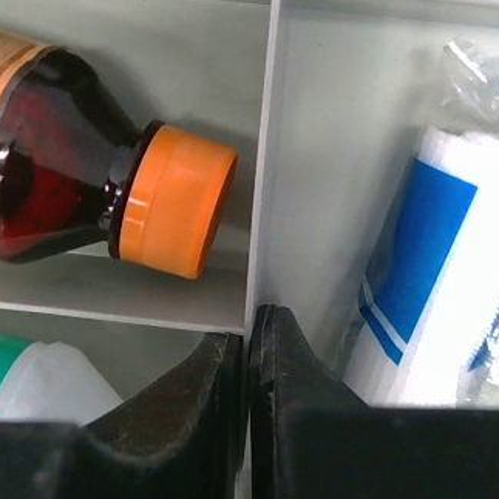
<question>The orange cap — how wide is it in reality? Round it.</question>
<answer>2 cm</answer>
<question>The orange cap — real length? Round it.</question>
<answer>3 cm</answer>
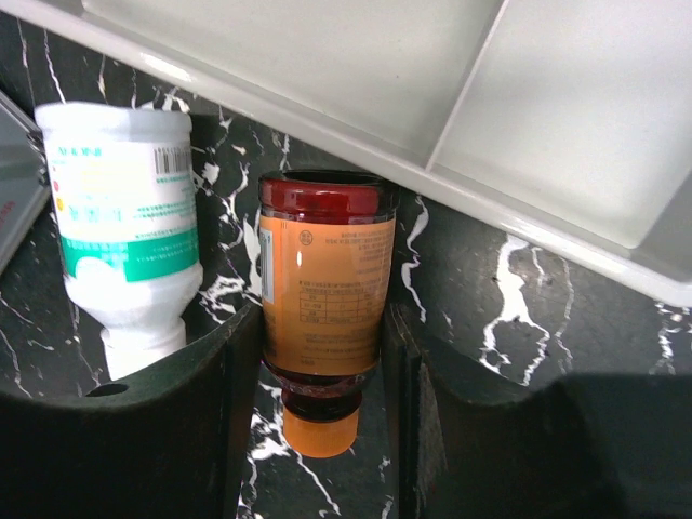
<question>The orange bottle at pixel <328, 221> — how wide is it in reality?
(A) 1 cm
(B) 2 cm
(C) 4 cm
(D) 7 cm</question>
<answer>C</answer>
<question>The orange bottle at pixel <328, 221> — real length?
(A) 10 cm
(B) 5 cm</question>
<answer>A</answer>
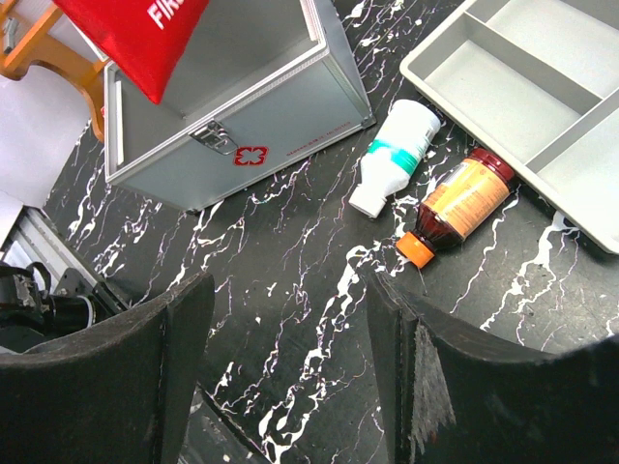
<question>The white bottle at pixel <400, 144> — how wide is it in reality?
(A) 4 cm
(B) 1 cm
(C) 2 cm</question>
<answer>A</answer>
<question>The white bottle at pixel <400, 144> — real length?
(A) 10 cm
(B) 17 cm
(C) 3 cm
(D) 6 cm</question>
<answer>A</answer>
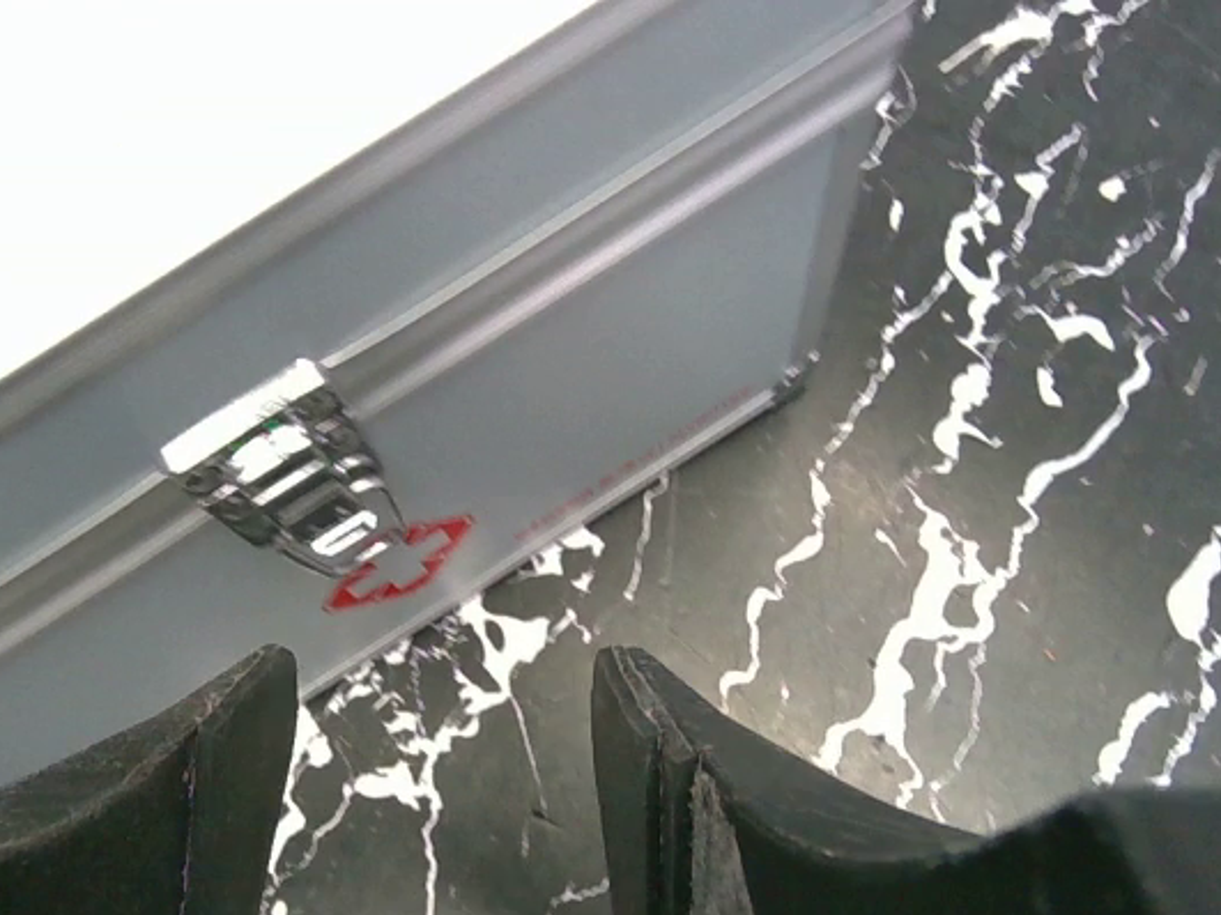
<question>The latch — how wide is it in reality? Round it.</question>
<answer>3 cm</answer>
